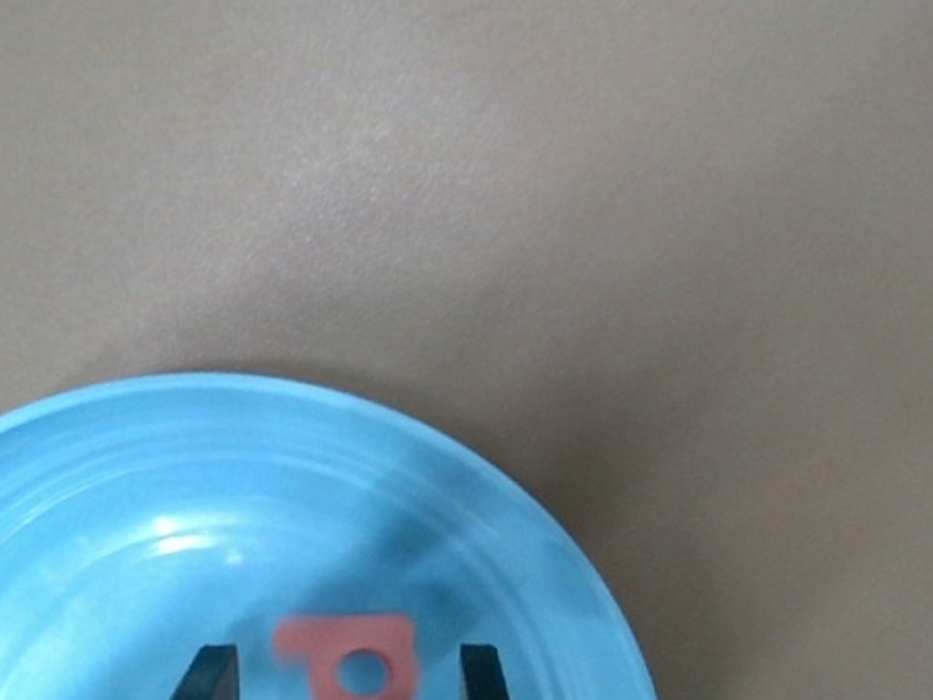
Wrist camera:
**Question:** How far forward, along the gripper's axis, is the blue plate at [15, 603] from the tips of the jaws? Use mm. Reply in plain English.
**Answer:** The axial distance from the jaws to the blue plate at [15, 603] is 17 mm.

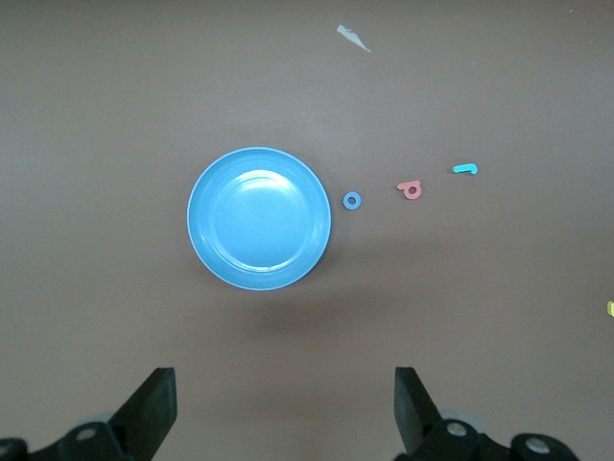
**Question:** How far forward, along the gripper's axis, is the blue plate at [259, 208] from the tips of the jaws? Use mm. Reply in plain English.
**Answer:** The axial distance from the jaws to the blue plate at [259, 208] is 370 mm.

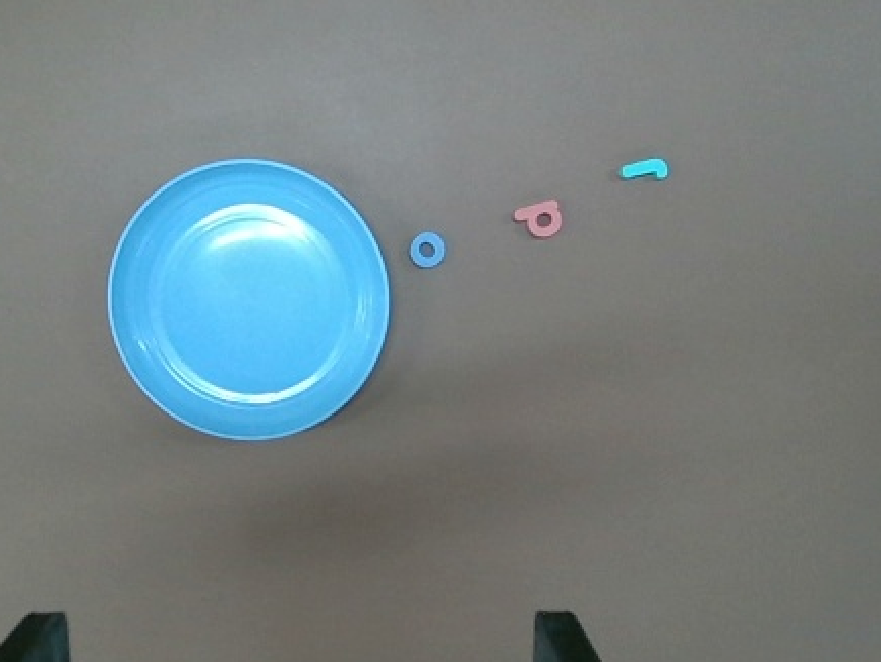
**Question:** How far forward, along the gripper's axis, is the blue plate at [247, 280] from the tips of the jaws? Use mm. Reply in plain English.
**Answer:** The axial distance from the jaws to the blue plate at [247, 280] is 413 mm.

